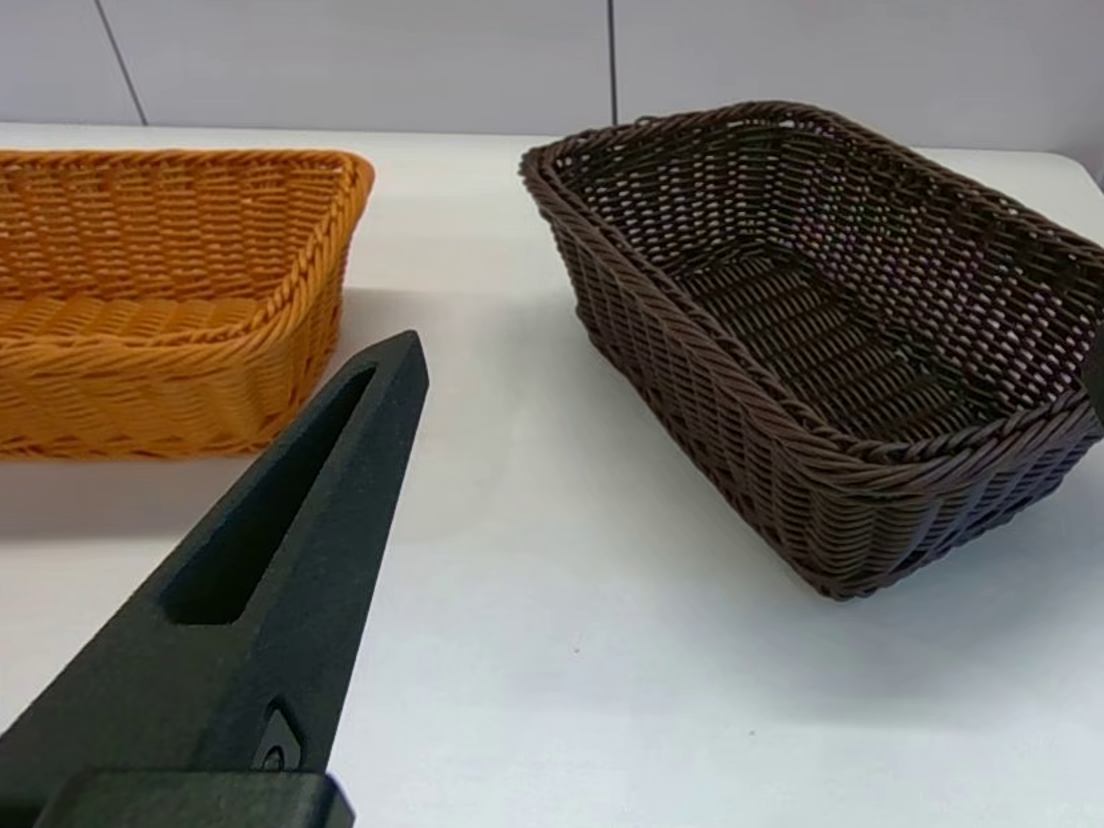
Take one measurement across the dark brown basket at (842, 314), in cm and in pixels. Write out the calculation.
True size ≈ 19.0 cm
Edges: (668, 429), (956, 174)
Size in pixels = √((956 - 668)² + (429 - 174)²) = 385 px
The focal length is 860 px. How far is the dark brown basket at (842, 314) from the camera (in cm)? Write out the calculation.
Distance from the camera = focal length · true size / size in pixels = 860 · 19.0 / 385 = 42.4 cm
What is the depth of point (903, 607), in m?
0.327
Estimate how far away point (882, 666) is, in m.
0.307
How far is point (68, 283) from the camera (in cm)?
49.0
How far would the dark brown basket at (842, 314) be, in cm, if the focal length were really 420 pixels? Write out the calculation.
Distance from the camera = focal length · true size / size in pixels = 420 · 19.0 / 385 = 20.7 cm
